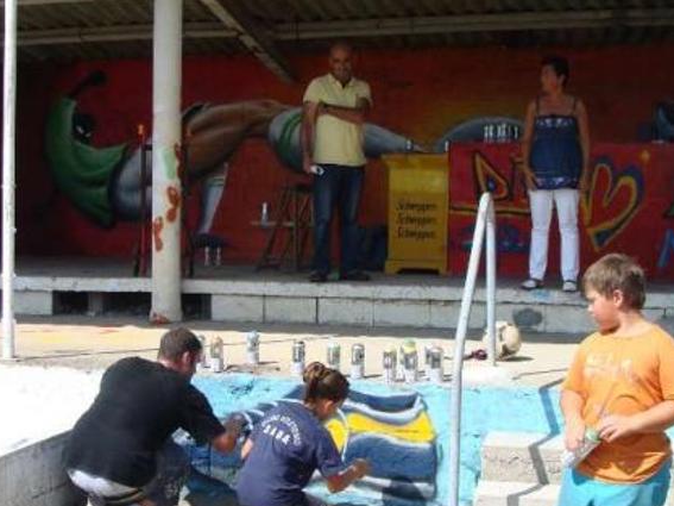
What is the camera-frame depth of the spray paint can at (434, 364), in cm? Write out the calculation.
Edges: (433, 344), (434, 383)
Real span across the view ≈ 22.1 cm
Apparent span = √((434 - 433)² + (383 - 344)²) = 39 px
Focal length ≈ 1030 px
Distance from the camera = focal length × real span / apparent span = 1030 × 22.1 / 39 = 583.7 cm
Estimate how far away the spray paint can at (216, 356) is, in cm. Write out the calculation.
Edges: (215, 335), (217, 372)
Real span across the view ≈ 22.8 cm
Apparent span = √((217 - 215)² + (372 - 335)²) = 37 px
Distance from the camera = focal length × real span / apparent span = 1030 × 22.8 / 37 = 634.7 cm
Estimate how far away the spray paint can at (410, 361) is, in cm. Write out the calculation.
Edges: (409, 339), (410, 383)
Real span across the view ≈ 25.4 cm
Apparent span = √((410 - 409)² + (383 - 339)²) = 44 px
Distance from the camera = focal length × real span / apparent span = 1030 × 25.4 / 44 = 594.6 cm
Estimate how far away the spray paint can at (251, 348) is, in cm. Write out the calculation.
Edges: (252, 330), (252, 365)
Real span across the view ≈ 22.0 cm
Apparent span = 365 - 330 = 35 px
Distance from the camera = focal length × real span / apparent span = 1030 × 22.0 / 35 = 647.4 cm
